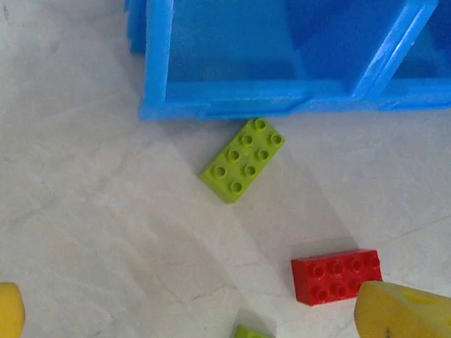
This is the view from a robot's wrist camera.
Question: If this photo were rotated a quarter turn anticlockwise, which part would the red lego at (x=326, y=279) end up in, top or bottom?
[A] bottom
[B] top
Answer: B

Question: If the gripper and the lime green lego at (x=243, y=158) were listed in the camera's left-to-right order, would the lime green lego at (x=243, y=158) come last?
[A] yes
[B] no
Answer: A

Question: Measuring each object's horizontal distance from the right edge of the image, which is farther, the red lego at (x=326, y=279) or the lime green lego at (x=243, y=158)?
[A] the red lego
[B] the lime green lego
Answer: B

